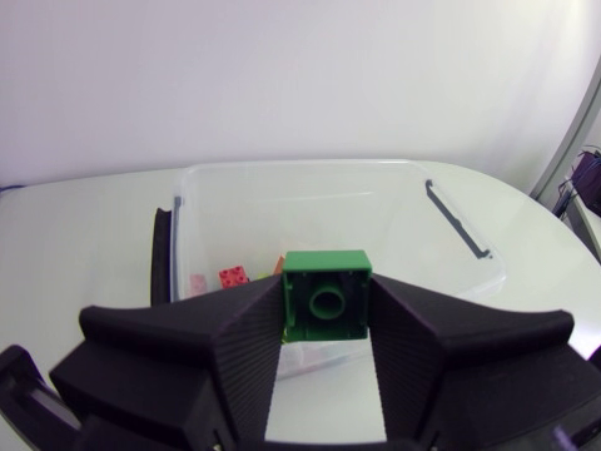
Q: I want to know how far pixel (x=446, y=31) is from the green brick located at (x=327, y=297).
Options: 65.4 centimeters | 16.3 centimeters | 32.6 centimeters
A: 65.4 centimeters
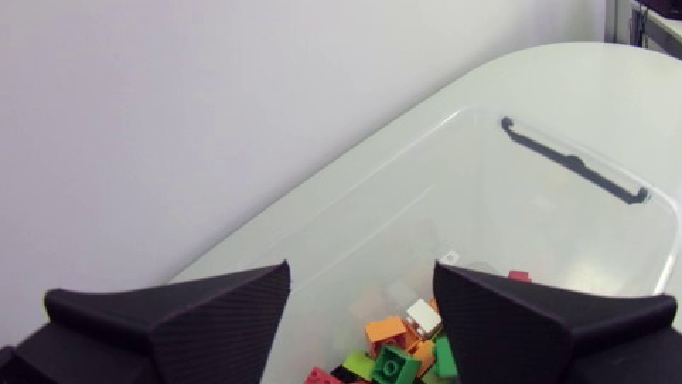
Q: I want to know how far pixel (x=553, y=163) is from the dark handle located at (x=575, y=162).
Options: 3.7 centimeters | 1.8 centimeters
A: 1.8 centimeters
